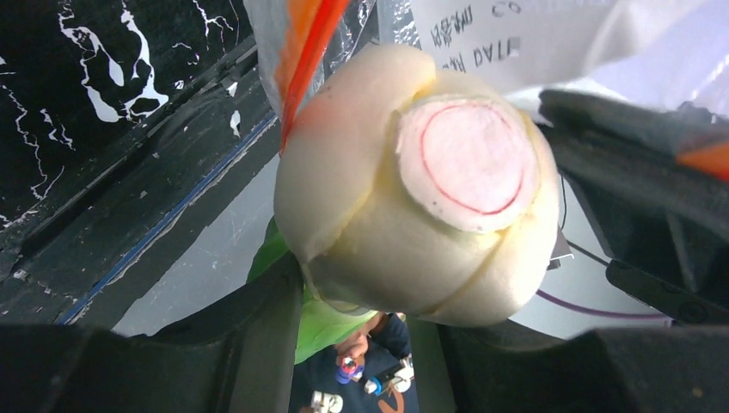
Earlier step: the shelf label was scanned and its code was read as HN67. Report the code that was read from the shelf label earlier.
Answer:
The shelf label's code was HN67.
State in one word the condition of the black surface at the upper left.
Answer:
Scuffed
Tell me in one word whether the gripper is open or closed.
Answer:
Open
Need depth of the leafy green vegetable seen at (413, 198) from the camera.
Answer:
The photo places the leafy green vegetable seen at (413, 198) at a depth of 7.0 cm.
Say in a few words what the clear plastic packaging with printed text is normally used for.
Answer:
Holding and protecting goods
